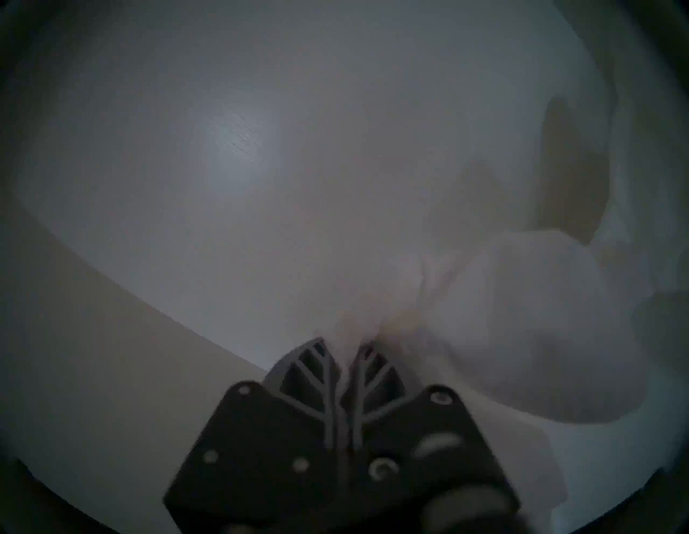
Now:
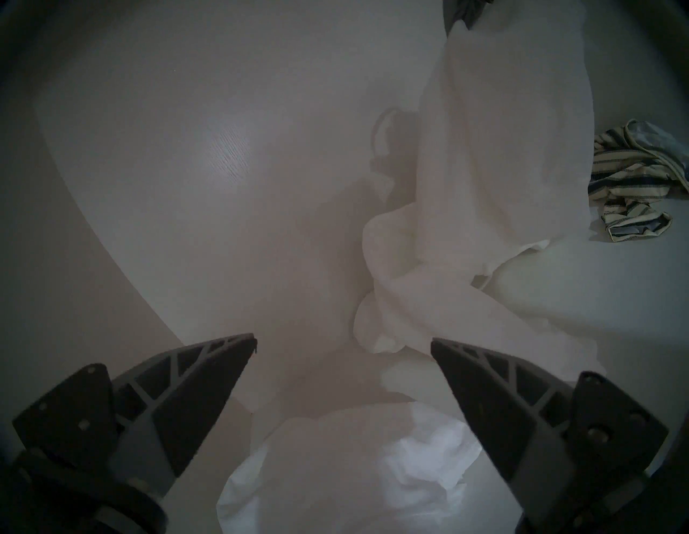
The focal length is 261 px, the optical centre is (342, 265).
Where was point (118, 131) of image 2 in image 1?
[155, 191]
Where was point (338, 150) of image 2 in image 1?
[441, 125]
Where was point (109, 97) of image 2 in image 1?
[119, 149]
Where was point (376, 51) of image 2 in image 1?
out of view
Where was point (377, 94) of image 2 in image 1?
[461, 42]
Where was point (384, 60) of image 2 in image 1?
out of view
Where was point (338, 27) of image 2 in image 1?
out of view
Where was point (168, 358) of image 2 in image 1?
on the gripper
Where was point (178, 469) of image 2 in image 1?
on the gripper
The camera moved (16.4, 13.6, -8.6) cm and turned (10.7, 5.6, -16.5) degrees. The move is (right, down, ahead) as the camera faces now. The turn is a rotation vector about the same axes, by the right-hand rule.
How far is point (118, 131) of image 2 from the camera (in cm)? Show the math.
Same point in image 1: (155, 191)
Lens distortion: too large to triangulate
Depth by eye ≈ 39.4 cm
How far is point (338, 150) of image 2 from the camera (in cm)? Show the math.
Same point in image 1: (441, 125)
Lens distortion: too large to triangulate
Depth by eye ≈ 51.0 cm
